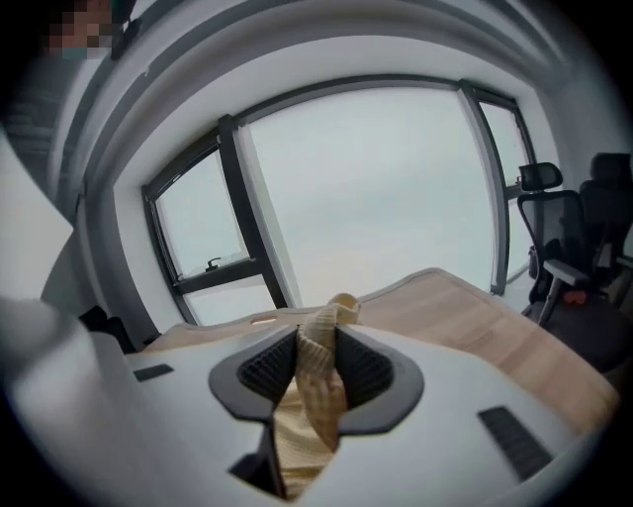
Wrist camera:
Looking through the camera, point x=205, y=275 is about 87.8 cm away.
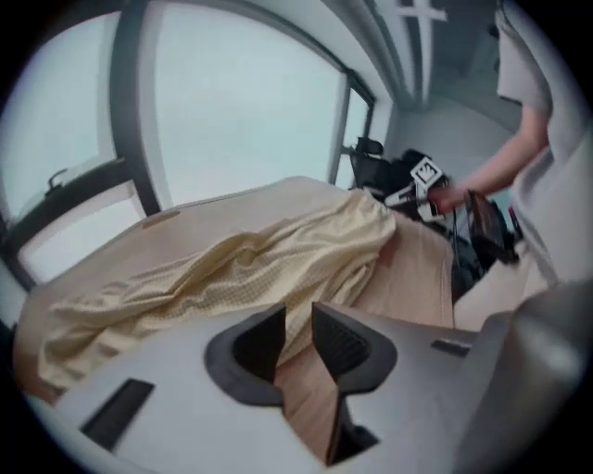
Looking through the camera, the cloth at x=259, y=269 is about 22.0 cm away.
